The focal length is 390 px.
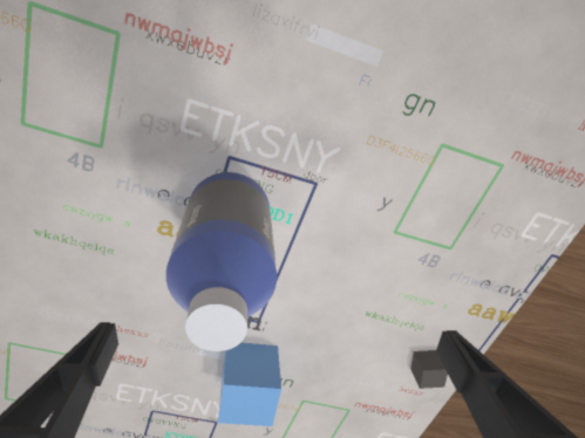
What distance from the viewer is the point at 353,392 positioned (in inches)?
16.37

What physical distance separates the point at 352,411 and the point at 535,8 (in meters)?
0.396

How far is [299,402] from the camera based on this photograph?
415 millimetres

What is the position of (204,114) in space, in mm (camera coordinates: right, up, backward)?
(-62, 74, -269)

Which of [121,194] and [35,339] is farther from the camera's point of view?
[35,339]

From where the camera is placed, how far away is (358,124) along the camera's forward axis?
28.4cm

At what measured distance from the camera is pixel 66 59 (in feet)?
0.798

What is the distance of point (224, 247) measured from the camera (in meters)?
0.205

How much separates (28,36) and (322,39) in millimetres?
189

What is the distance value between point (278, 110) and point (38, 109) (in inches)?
6.53

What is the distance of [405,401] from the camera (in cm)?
42.9

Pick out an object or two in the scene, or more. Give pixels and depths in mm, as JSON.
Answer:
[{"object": "bottle", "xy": [223, 260], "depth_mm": 202}, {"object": "cube", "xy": [250, 385], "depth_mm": 328}]

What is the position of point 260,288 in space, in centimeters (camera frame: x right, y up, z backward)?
(-1.8, -3.8, -21.3)

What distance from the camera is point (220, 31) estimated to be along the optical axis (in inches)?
9.69

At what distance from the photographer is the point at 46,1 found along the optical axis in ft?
0.748

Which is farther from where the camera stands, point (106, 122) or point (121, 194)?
point (121, 194)

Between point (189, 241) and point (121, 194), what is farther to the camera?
point (121, 194)

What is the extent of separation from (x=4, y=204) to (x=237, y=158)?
0.183m
